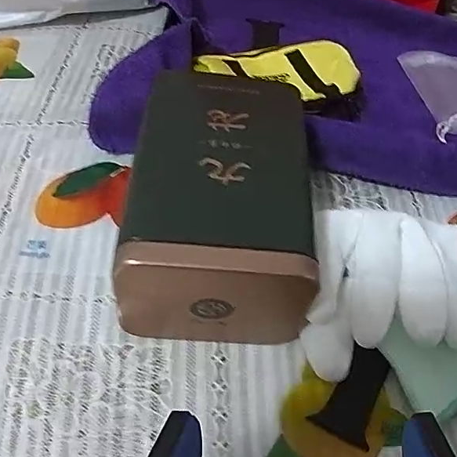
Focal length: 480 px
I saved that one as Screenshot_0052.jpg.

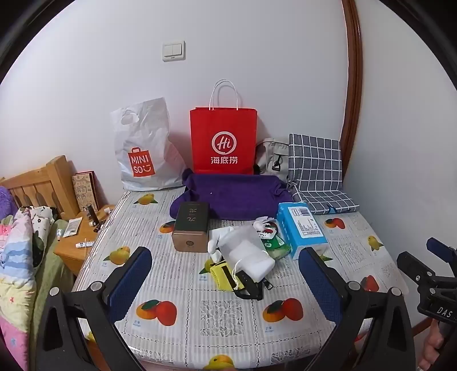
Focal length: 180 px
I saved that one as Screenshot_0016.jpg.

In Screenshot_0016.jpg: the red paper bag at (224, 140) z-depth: 584 millimeters
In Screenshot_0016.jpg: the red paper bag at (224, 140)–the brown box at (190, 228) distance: 344 millimeters
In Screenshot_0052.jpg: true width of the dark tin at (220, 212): 75 millimeters
